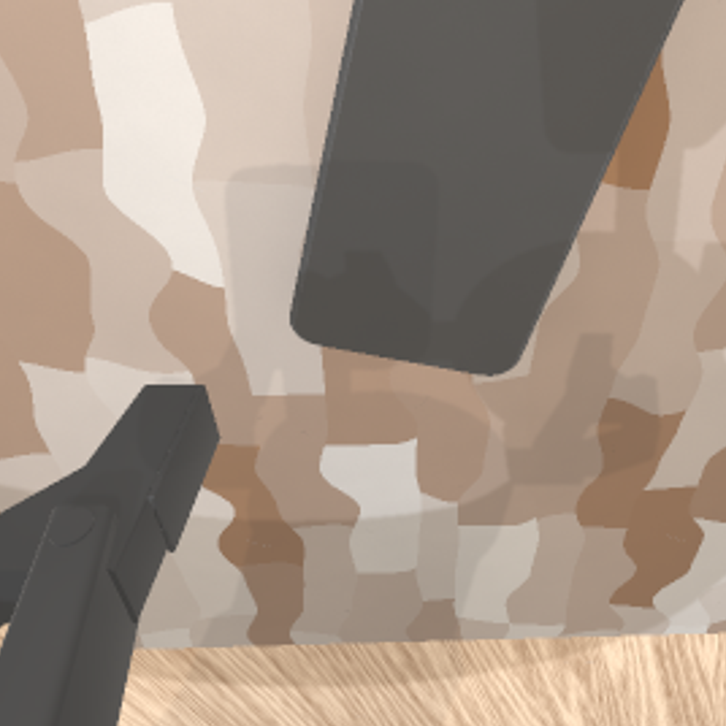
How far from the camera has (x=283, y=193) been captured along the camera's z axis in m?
0.191

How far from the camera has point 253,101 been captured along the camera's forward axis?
6.82 inches

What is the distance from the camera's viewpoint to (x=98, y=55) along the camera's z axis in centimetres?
17.0

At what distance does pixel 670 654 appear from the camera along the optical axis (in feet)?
1.181

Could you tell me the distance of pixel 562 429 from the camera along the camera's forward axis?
249 mm

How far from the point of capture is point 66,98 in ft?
0.587

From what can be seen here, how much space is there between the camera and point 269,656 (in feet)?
1.230

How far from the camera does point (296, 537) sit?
0.998 ft
